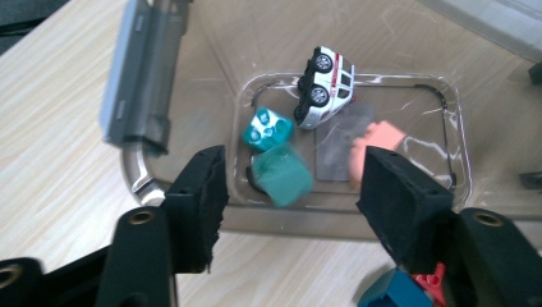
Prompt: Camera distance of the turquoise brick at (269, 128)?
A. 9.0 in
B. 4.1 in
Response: A.

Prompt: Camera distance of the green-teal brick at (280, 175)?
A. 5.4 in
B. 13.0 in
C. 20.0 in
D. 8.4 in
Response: D.

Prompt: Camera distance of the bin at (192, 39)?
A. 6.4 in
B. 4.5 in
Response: A.

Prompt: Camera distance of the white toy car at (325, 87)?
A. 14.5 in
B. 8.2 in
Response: B.

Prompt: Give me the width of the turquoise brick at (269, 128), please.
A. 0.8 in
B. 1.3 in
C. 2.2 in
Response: B.

